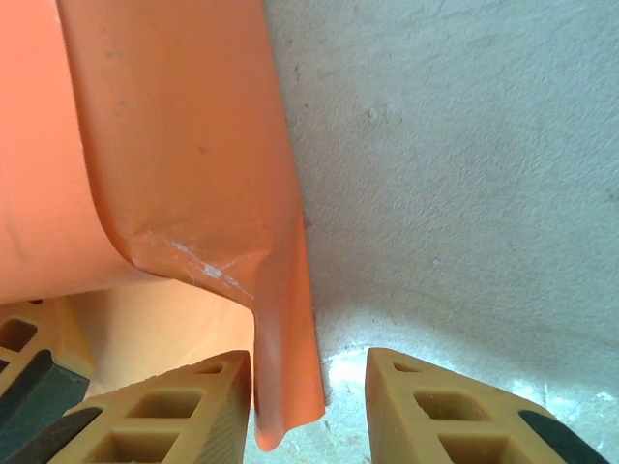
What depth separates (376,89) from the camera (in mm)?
101

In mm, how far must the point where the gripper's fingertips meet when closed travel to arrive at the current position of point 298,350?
17

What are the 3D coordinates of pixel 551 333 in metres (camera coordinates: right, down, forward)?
(0.061, 0.026, 0.094)

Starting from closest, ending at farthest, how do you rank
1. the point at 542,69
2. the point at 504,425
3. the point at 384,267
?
the point at 504,425 < the point at 542,69 < the point at 384,267

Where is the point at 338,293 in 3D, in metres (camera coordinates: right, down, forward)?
(0.010, 0.019, 0.115)

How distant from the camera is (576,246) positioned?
89mm

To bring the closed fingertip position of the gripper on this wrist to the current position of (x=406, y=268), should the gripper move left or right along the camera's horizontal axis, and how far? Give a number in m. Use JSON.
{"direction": "right", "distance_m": 0.027}

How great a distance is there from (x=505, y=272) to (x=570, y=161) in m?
0.030

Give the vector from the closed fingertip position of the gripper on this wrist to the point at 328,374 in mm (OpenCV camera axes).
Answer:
(6, 12, 27)

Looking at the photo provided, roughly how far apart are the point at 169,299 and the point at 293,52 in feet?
0.304

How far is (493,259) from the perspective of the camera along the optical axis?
0.317 feet

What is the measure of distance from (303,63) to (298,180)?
0.033m

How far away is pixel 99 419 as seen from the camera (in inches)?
2.42

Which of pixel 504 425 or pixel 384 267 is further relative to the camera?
pixel 384 267

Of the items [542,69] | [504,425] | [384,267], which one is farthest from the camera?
[384,267]

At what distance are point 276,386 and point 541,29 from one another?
10.6 centimetres

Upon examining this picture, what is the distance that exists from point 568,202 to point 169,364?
139 mm

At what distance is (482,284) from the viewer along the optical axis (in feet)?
0.324

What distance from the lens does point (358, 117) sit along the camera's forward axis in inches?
4.11

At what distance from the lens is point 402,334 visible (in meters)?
0.109

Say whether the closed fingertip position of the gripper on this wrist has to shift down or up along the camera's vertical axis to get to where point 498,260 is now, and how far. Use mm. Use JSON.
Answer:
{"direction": "up", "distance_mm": 26}

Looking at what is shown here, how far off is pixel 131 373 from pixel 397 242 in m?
0.122

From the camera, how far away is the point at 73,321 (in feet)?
0.452

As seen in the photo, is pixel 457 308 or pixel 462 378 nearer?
pixel 462 378

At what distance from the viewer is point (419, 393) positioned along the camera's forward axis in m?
0.071

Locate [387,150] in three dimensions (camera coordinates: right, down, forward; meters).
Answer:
(0.022, -0.021, 0.103)

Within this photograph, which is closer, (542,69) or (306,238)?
(542,69)
